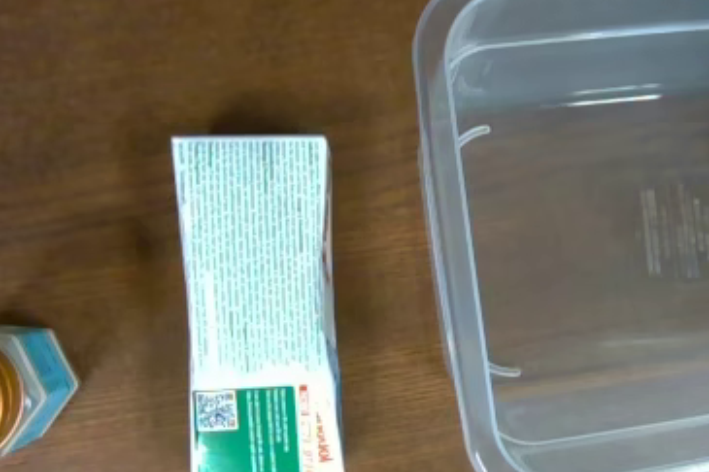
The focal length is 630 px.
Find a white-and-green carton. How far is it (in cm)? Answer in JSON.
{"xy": [249, 179], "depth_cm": 20.9}
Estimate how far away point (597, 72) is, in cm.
25.1
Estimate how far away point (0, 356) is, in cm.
18.7
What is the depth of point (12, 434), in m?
0.186
